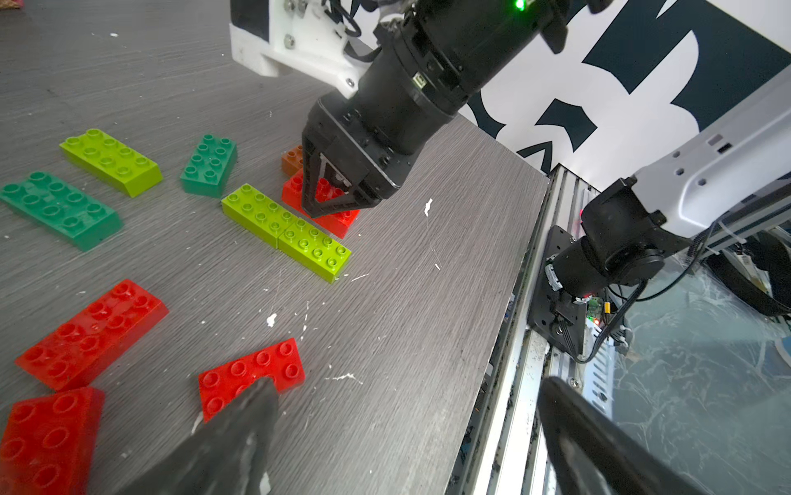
Given the gripper's current pointing direction, how far ahead of the fingertips is the lime studded brick @ (94, 152)?
Options: 38.7 centimetres | 8.9 centimetres | 18.5 centimetres
18.5 centimetres
To line the hand up with the lime studded brick @ (94, 152), how far left or right, and how far up or down?
Options: left by 27.0 centimetres, then down by 4.2 centimetres | left by 27.0 centimetres, then up by 4.2 centimetres | right by 27.0 centimetres, then up by 4.2 centimetres | right by 27.0 centimetres, then down by 4.2 centimetres
left by 27.0 centimetres, then up by 4.2 centimetres
